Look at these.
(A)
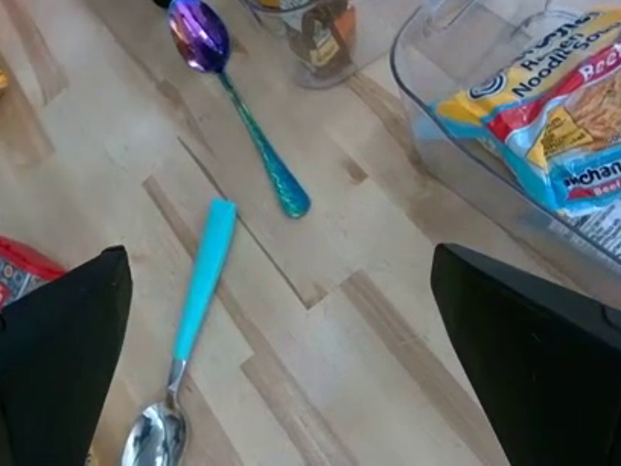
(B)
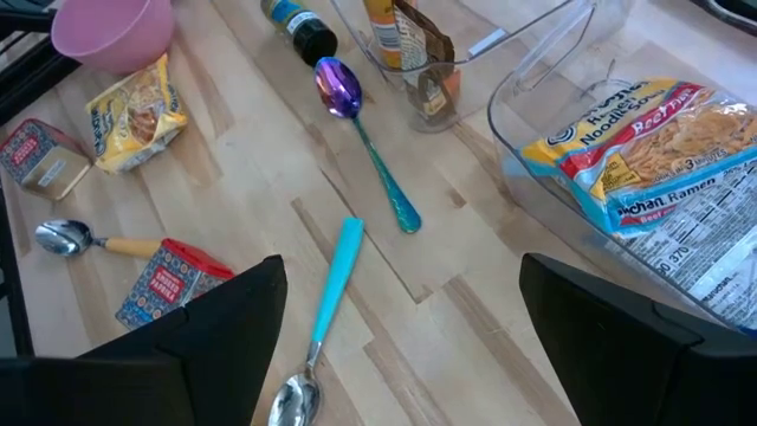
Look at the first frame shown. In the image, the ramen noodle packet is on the right.
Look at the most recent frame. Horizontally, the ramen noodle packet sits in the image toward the left.
